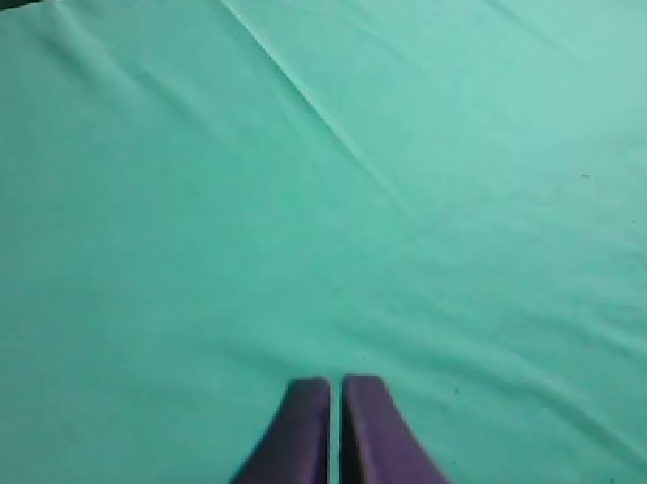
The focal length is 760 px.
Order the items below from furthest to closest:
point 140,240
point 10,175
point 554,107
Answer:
point 554,107 > point 10,175 > point 140,240

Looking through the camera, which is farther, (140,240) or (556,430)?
(140,240)

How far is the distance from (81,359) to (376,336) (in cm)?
16.0

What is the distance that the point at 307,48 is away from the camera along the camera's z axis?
616mm

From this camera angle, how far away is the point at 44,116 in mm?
540

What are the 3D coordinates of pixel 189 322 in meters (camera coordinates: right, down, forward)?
(-0.075, 0.045, 0.427)

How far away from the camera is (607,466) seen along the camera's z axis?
15.02 inches

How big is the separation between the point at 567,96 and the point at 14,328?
0.427 meters

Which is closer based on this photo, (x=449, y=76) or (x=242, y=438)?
(x=242, y=438)

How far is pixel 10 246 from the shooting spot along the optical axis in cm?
45.7

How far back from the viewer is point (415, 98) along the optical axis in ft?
1.900

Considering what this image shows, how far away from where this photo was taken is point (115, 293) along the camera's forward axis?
17.25 inches

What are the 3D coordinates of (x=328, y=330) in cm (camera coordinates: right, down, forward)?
(0.3, 5.0, 42.8)

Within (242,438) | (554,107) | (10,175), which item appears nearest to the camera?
(242,438)

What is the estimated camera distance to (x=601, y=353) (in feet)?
1.400

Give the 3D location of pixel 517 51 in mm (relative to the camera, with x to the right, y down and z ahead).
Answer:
(160, -157, 629)

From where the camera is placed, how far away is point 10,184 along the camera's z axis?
1.613 feet

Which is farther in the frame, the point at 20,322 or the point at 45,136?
the point at 45,136

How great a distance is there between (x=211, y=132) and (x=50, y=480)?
265mm

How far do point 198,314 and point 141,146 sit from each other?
0.504ft

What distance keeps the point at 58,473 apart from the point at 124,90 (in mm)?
301

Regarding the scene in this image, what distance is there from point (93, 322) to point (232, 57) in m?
0.267

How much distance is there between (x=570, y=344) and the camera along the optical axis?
16.94 inches
